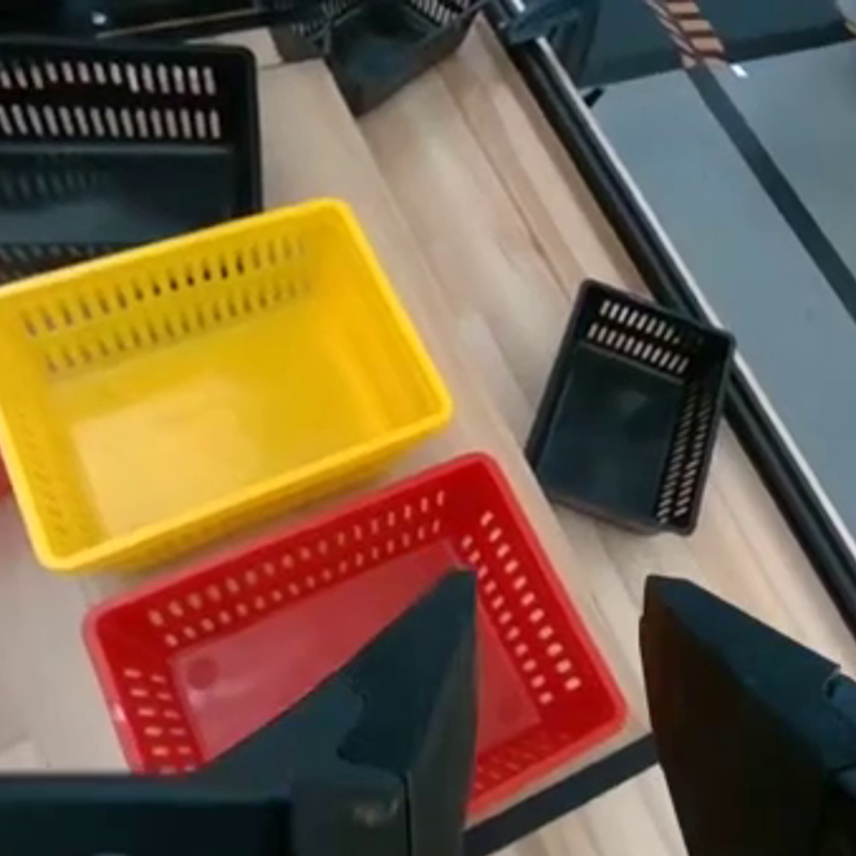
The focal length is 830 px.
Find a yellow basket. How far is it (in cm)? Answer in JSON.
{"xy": [208, 380], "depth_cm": 35.8}
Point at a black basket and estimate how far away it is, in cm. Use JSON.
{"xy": [630, 415], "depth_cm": 58.2}
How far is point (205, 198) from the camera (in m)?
0.403
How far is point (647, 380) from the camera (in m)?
0.596
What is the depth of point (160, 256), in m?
0.320
